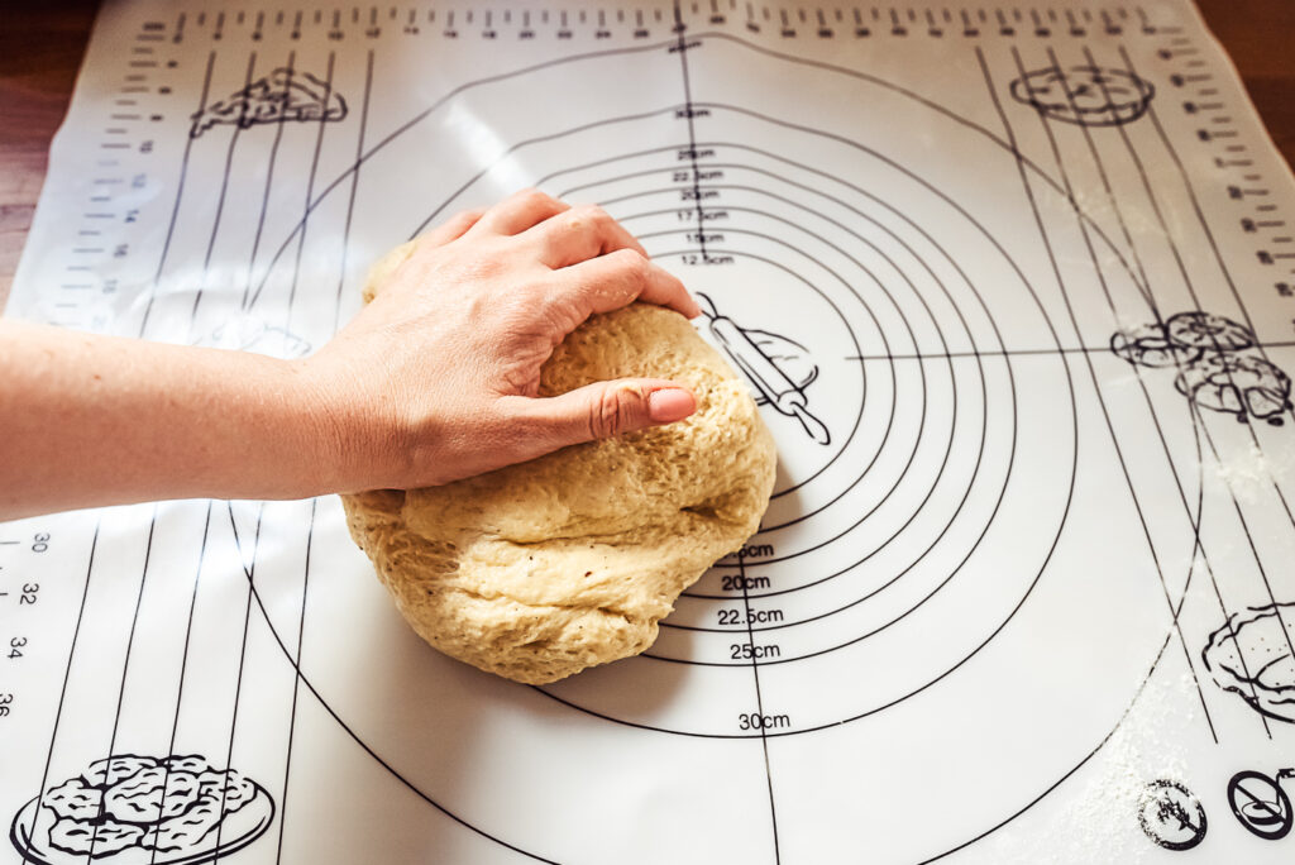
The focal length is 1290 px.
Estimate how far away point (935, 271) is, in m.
0.57
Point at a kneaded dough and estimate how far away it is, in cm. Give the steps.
Position in the image: (579, 516)
Edge pixels: (416, 629), (750, 395)
Size in the image = sqrt((750 - 416)^2 + (629 - 395)^2) = 408 px
Actual size: about 14.3 cm
Distance from the camera = focal length * actual size / size in the image = 1290 * 14.3 / 408 = 45.2 cm
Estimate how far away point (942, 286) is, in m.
0.57
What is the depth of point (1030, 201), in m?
0.59
